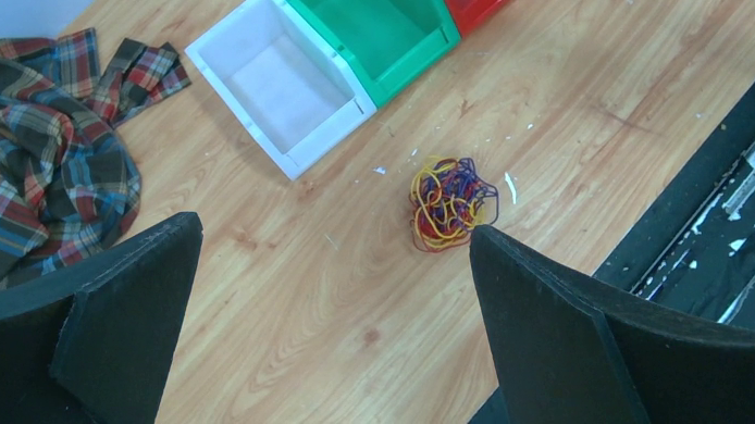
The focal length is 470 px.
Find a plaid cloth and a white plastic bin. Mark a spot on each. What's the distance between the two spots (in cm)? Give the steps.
Plaid cloth: pixel (2, 190), depth ~ 52.7 cm
White plastic bin: pixel (284, 80), depth ~ 56.8 cm
Gap across the image ~ 34.2 cm
Depth gap = 56.8 - 52.7 = 4.1 cm
Total distance = sqrt(gap across the image**2 + depth gap**2) = sqrt(34.2**2 + 4.1**2) = 34.4 cm
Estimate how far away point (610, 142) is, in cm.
48.2
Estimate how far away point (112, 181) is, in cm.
54.5
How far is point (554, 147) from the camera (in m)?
0.49
